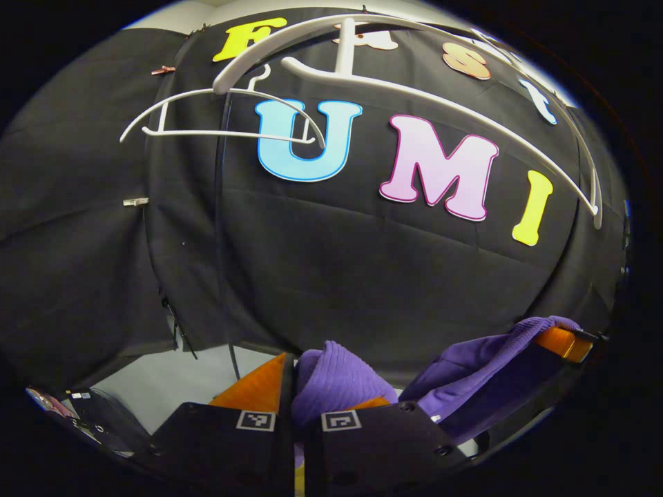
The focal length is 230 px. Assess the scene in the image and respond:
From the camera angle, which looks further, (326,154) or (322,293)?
(322,293)

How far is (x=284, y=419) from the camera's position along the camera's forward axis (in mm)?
66

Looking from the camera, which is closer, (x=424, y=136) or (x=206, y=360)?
(x=424, y=136)

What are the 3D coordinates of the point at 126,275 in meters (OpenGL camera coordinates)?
(-0.846, -0.126, -0.621)

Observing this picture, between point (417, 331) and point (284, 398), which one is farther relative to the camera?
point (417, 331)

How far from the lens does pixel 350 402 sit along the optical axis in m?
0.080

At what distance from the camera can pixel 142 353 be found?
75.4 centimetres

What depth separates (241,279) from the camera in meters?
0.793

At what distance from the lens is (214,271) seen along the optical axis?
79.8 cm

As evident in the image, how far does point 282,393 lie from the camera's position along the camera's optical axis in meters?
0.085

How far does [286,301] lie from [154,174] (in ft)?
2.596

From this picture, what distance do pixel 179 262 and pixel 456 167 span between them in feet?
3.576

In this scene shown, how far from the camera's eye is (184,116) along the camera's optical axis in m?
0.545

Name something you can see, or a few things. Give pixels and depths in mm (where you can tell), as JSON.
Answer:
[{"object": "purple ribbed garment", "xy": [333, 379], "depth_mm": 91}, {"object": "white hanger", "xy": [409, 90]}]

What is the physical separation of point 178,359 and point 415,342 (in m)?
1.173

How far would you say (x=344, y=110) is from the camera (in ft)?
1.647

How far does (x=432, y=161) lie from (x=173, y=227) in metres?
0.955

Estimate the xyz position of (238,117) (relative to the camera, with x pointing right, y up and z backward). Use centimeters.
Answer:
(-27.2, 47.8, -53.6)
